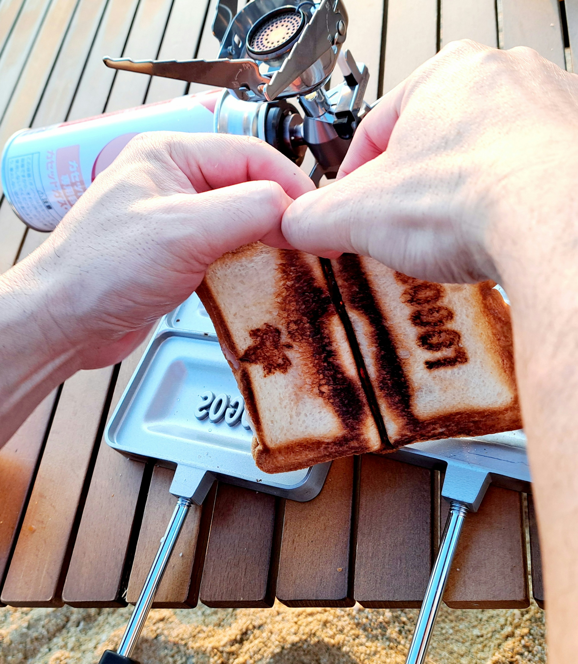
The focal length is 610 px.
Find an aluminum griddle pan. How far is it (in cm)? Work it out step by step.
Pixel: (176, 405)
Opposite edges: (145, 351), (292, 498)
Span in pixels = sqrt((292 - 145)^2 + (498 - 351)^2) = 208 px
True span: about 9.8 cm
Distance = focal length * true span / span in pixels = 610 * 9.8 / 208 = 28.7 cm
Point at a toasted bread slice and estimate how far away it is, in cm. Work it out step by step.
Pixel: (288, 356)
Opposite edges: (243, 247), (330, 458)
Span in pixels = sqrt((330 - 243)^2 + (458 - 247)^2) = 228 px
True span: about 9.3 cm
Distance = focal length * true span / span in pixels = 610 * 9.3 / 228 = 24.9 cm
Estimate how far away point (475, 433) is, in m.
0.239
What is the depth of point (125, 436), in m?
0.287
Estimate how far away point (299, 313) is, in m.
0.247
